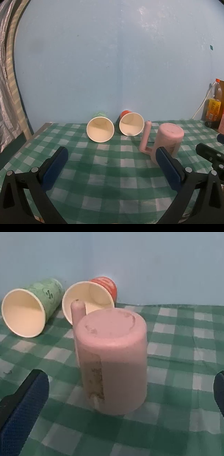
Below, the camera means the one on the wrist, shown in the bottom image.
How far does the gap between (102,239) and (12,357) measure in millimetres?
265

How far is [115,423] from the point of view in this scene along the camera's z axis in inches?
8.89

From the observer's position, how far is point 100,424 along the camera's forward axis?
226mm

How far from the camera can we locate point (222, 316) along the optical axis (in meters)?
0.38

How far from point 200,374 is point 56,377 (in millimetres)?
186

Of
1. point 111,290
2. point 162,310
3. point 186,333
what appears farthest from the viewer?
point 162,310

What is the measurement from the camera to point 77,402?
0.827 ft

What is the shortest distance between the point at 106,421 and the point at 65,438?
4.7 cm

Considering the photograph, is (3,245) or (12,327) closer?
(12,327)

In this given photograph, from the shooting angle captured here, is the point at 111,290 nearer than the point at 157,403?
No

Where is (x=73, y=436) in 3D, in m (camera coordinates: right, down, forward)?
(-0.040, 0.096, 0.215)

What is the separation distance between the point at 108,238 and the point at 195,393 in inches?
12.17

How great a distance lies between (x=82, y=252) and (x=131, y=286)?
0.12 m

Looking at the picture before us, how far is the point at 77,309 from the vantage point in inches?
9.83

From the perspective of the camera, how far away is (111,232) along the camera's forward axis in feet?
1.24

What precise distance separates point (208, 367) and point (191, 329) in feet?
0.32

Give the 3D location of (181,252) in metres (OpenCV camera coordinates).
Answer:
(0.125, -0.165, 0.368)

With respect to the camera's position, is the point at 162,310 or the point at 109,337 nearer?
the point at 109,337

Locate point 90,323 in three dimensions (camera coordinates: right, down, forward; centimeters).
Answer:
(-2.0, -1.9, 20.5)

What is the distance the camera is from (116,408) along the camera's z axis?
0.23m

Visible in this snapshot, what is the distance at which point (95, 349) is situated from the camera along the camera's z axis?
189 mm

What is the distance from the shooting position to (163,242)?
0.36m

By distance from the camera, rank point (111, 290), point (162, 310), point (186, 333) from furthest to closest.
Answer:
point (162, 310) > point (111, 290) > point (186, 333)
